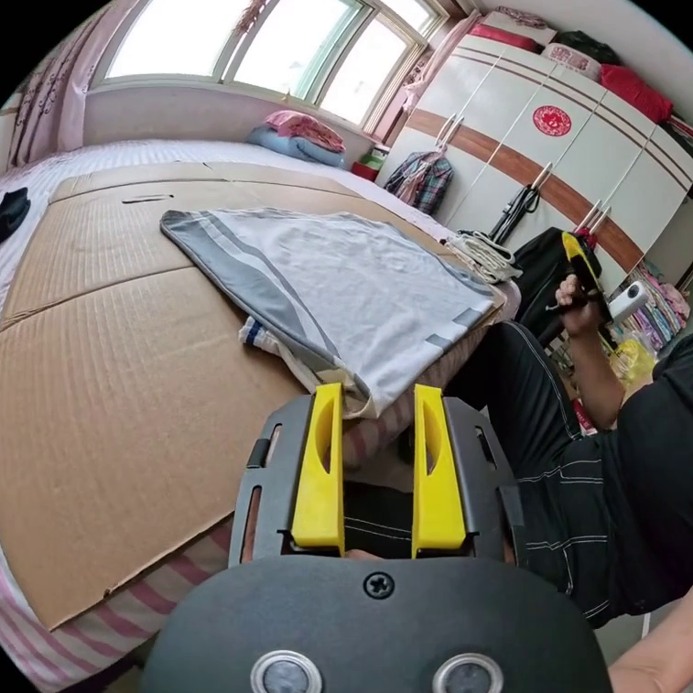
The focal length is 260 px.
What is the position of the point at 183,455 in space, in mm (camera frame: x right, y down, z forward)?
(-107, 65, 138)

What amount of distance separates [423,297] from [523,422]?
16.11 inches

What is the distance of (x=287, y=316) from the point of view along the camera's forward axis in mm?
246

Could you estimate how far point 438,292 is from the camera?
525 mm

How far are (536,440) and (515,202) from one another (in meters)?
2.09

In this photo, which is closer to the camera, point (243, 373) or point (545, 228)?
point (243, 373)

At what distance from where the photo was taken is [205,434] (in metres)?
0.15

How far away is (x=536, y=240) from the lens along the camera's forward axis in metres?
1.63

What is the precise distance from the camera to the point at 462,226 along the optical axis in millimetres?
2122

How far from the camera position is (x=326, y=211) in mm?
677

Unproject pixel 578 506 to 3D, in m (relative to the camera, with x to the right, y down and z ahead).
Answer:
(0.356, 0.234, 0.241)

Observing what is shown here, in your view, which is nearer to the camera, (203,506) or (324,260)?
(203,506)

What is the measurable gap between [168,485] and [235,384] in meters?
0.09

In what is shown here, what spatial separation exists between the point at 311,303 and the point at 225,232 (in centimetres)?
19.9

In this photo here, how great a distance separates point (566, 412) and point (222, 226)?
83.8 cm

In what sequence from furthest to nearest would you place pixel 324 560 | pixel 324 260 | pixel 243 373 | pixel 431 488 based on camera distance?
1. pixel 324 260
2. pixel 243 373
3. pixel 431 488
4. pixel 324 560

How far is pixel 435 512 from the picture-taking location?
6.0cm

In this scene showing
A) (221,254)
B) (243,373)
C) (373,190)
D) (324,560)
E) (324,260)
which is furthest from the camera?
(373,190)

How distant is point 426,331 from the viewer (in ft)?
1.22

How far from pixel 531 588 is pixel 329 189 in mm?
1175

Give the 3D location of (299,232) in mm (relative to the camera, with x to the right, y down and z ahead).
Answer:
(-88, -213, 458)

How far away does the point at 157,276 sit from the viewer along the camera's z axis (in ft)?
0.77

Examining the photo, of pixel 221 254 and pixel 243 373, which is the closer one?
pixel 243 373
